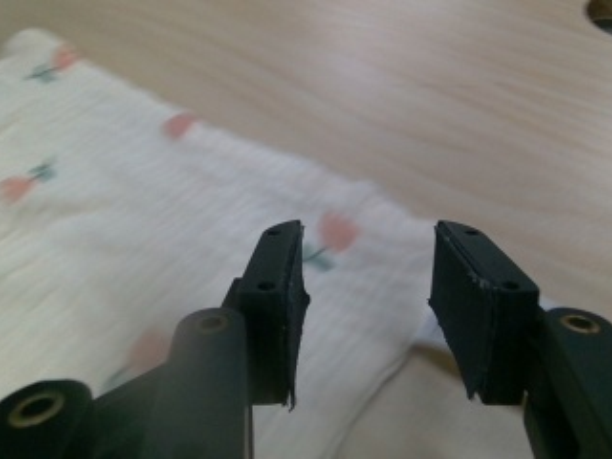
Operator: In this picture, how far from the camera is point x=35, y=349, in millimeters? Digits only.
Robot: 148
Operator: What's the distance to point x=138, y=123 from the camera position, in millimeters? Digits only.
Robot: 208
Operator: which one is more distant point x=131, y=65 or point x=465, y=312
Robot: point x=131, y=65
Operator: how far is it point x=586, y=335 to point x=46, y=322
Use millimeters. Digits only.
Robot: 164
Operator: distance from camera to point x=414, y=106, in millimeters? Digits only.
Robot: 194
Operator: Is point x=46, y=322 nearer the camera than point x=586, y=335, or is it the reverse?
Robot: point x=586, y=335
